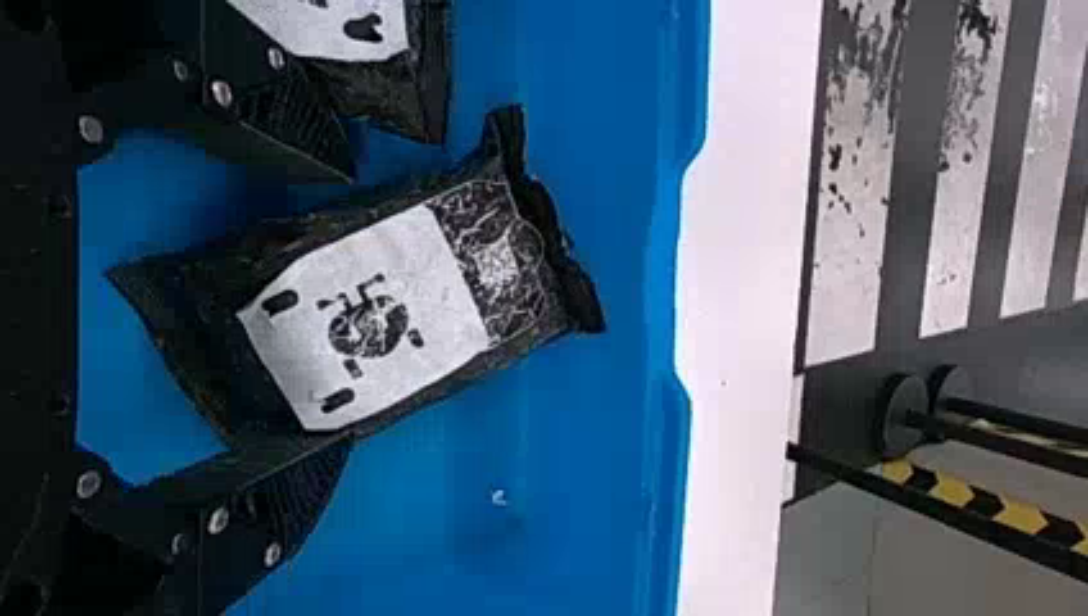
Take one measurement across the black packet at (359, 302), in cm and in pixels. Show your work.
Actual size ≈ 13.1 cm
Endpoints: (178, 377), (558, 221)
Apparent size = √((558 − 178)² + (377 − 221)²) = 411 px
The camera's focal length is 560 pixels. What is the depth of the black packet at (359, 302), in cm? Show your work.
Depth = focal length × actual size / apparent size = 560 × 13.1 / 411 = 17.8 cm
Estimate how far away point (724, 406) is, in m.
0.328
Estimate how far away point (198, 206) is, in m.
0.175
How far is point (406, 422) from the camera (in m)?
0.227
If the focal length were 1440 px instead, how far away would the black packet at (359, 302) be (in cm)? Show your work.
Depth = focal length × actual size / apparent size = 1440 × 13.1 / 411 = 45.9 cm
